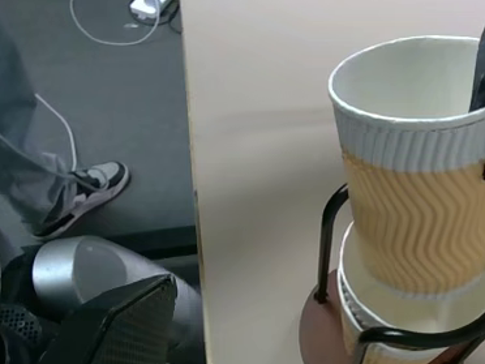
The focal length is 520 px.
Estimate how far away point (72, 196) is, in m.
1.168
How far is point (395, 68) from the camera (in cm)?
20.1
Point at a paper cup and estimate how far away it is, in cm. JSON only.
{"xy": [416, 146], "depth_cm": 15.8}
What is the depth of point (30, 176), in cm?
102.5
